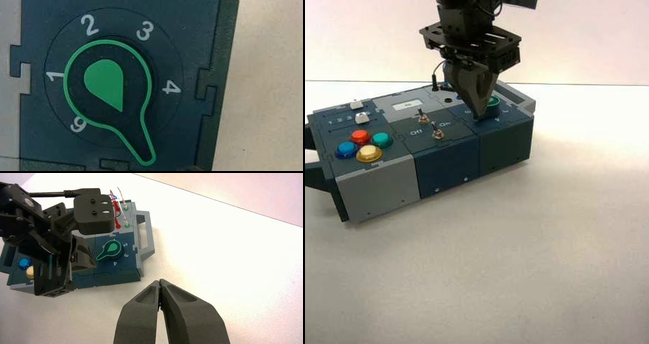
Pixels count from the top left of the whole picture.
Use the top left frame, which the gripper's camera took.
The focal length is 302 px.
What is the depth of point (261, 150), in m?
0.266
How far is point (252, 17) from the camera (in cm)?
23.9
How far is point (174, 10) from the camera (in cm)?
15.3
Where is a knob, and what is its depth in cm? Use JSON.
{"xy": [109, 94], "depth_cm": 14.1}
